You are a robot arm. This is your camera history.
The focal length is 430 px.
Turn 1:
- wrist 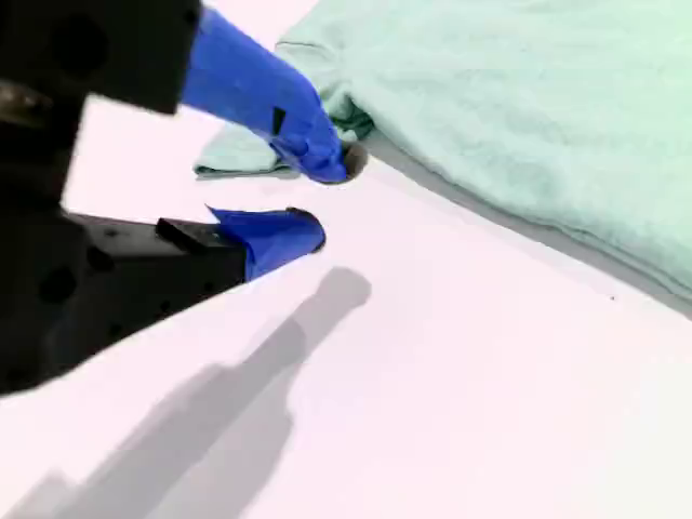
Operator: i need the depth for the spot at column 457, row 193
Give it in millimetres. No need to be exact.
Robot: Approximately 183 millimetres
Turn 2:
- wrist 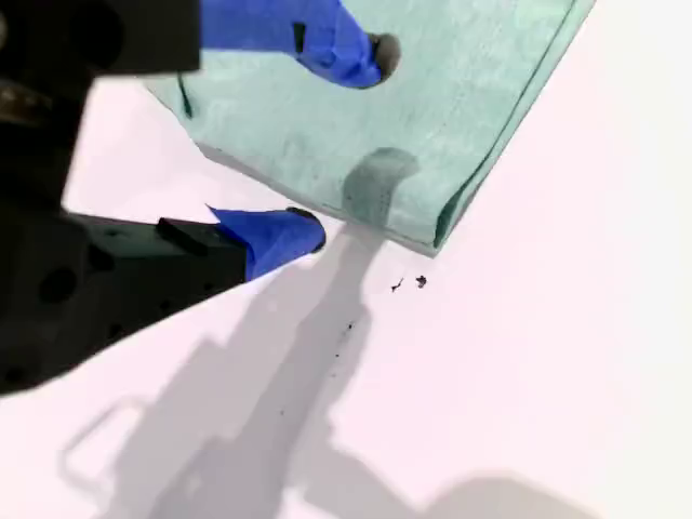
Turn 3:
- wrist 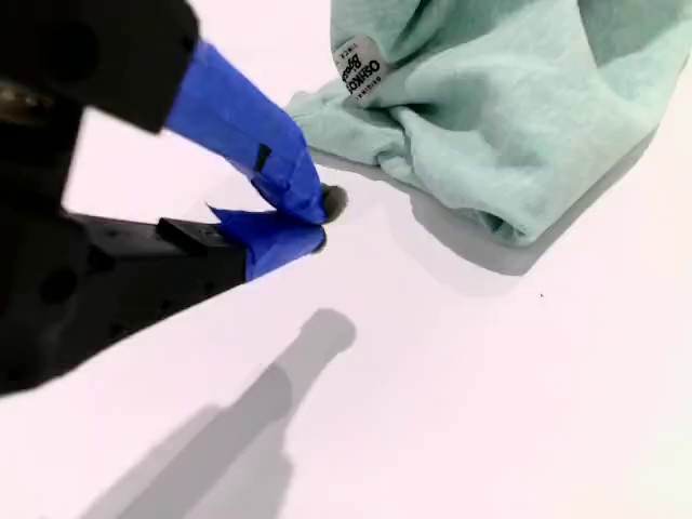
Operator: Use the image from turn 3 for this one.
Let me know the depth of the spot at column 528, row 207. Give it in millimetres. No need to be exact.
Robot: Approximately 157 millimetres
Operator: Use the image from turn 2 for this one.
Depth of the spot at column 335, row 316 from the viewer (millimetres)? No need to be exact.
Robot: Approximately 187 millimetres
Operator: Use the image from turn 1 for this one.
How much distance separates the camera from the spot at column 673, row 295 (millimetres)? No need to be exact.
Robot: Approximately 144 millimetres
